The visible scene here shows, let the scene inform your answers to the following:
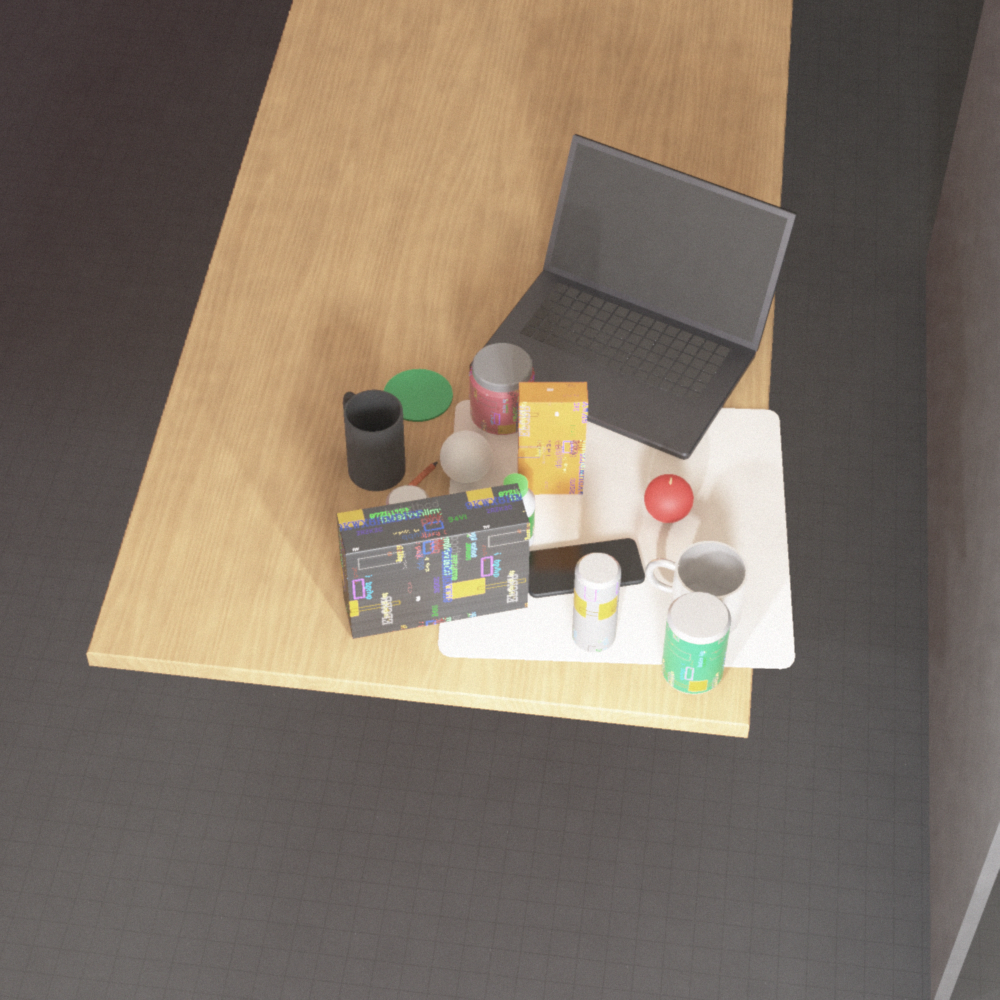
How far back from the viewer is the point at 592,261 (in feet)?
9.266

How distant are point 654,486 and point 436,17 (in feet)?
3.480

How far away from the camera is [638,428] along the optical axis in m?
2.673

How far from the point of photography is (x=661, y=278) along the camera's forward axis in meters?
2.787

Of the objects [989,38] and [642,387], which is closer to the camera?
[642,387]

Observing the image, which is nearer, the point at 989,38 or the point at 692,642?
the point at 692,642

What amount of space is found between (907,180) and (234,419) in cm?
176.1

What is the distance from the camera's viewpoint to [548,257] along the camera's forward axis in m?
2.853

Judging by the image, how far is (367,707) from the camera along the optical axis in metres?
3.161

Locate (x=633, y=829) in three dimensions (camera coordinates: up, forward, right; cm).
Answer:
(-48.6, 302.5, 19.7)

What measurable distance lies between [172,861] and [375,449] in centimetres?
79.6

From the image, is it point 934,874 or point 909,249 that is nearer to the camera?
point 934,874

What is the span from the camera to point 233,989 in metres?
2.857

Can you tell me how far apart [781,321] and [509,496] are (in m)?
1.430

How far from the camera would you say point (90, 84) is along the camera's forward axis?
4120 mm

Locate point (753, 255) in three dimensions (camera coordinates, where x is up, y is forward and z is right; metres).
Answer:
(0.323, 2.715, 0.335)

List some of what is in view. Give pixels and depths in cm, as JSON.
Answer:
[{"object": "phone", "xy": [562, 562], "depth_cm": 253.5}, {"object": "ball", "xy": [466, 456], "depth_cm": 257.9}]

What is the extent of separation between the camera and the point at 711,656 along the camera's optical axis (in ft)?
7.747
